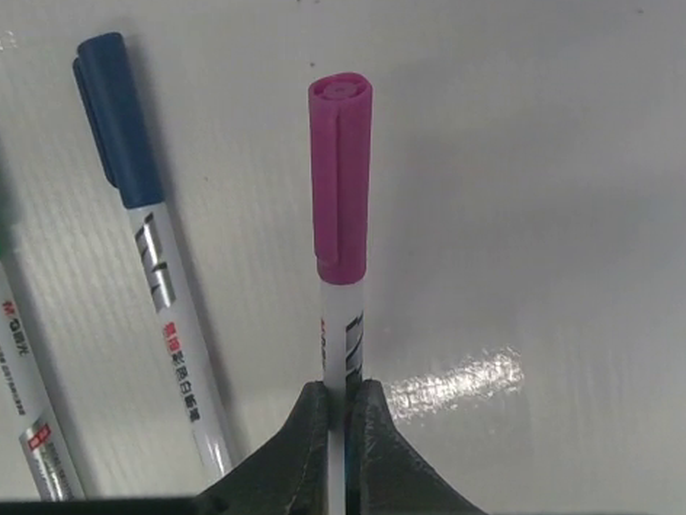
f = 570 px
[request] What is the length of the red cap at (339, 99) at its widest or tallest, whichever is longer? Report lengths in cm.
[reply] Around 4.3 cm, longest side.
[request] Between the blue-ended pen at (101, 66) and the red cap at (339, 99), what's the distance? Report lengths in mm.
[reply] 72 mm or so.
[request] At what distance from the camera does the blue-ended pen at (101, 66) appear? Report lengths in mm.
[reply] Depth: 136 mm.
